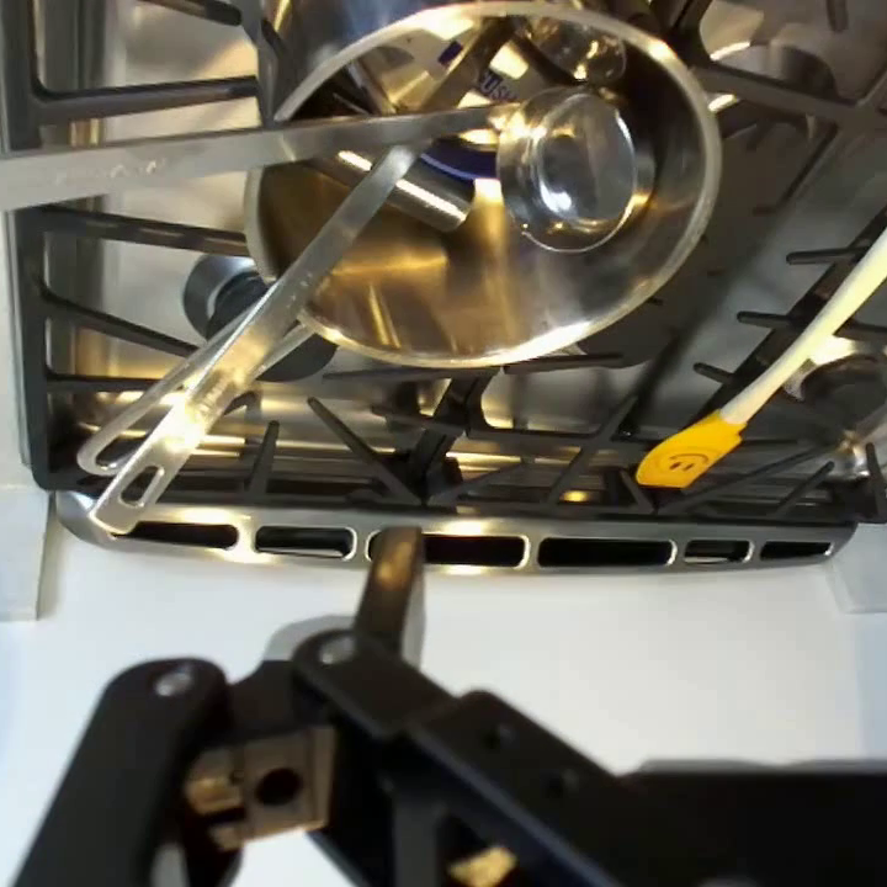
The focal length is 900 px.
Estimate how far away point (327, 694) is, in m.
0.106
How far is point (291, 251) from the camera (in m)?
0.347
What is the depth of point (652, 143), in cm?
35.0
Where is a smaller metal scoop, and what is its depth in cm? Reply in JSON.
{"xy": [575, 170], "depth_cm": 38.0}
